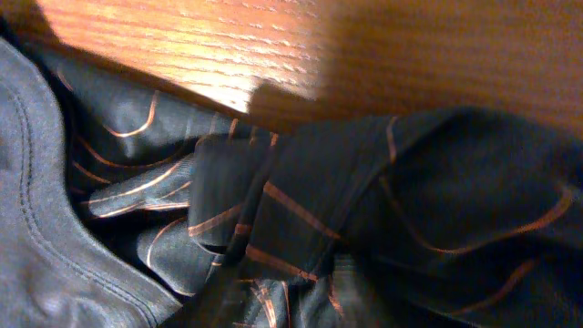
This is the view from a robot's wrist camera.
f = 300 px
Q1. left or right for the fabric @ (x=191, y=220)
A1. Left, judging by the image.

